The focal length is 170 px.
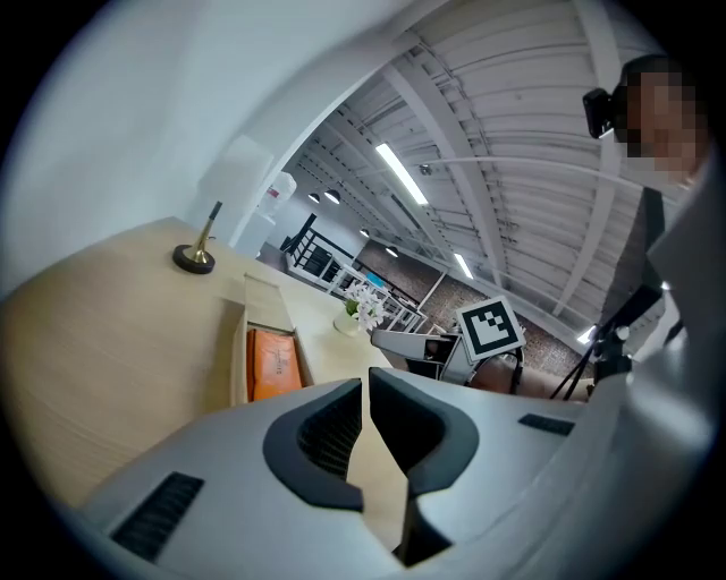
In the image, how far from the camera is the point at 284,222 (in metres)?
4.59

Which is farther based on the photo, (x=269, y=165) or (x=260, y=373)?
(x=269, y=165)

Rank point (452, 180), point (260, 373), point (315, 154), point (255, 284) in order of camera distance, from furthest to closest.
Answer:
point (315, 154), point (452, 180), point (255, 284), point (260, 373)

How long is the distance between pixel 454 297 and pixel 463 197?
266.9 centimetres

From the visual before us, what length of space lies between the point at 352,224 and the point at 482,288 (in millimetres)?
4105

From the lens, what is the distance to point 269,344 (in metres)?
0.26

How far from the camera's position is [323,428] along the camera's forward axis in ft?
0.21

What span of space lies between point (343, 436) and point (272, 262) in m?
3.57

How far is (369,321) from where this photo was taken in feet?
2.11

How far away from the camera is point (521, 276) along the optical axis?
3137mm

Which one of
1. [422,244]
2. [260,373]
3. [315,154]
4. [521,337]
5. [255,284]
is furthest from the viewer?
[422,244]

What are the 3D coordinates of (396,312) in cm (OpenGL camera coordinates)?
(72.4, -57.1, -402.0)

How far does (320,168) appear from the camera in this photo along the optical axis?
433.3 centimetres

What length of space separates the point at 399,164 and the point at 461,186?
87.0cm

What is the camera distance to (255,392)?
172 millimetres

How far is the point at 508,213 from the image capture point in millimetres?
2079

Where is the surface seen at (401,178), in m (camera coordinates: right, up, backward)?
(0.489, 1.549, -2.136)

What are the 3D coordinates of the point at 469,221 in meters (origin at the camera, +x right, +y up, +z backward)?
(1.981, 1.292, -2.885)

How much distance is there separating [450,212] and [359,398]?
3742 mm

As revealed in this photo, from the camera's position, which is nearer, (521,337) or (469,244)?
(521,337)

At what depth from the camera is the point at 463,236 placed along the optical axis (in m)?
3.46

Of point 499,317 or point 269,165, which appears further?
point 269,165

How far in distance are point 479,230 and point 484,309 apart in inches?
122.69
